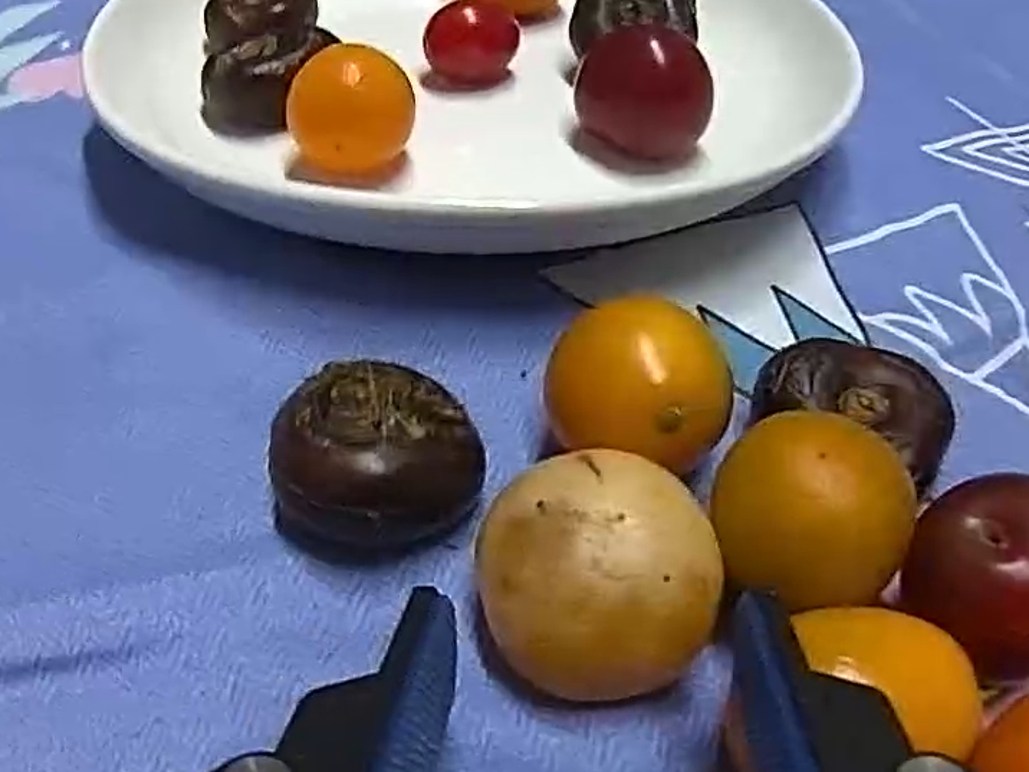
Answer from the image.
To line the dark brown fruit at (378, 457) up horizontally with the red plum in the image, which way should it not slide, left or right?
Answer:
left
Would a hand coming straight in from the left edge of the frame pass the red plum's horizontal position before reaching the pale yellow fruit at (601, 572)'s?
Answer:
no
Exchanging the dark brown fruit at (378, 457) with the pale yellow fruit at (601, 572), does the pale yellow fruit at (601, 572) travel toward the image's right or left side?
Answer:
left
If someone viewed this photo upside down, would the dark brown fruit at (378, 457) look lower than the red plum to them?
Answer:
yes
